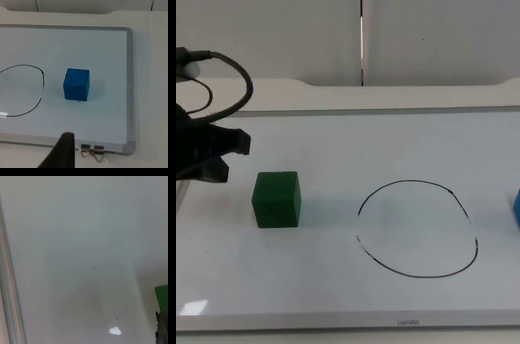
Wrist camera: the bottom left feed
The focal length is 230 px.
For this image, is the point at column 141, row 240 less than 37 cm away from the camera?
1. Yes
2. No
1

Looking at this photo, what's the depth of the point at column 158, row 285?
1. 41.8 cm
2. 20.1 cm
2

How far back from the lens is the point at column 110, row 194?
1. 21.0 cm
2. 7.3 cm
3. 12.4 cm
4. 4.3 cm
1

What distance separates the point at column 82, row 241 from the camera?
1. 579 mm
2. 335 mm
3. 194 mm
3

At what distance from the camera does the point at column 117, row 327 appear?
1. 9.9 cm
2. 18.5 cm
2

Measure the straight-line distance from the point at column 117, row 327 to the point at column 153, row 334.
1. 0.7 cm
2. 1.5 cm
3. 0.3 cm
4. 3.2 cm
4

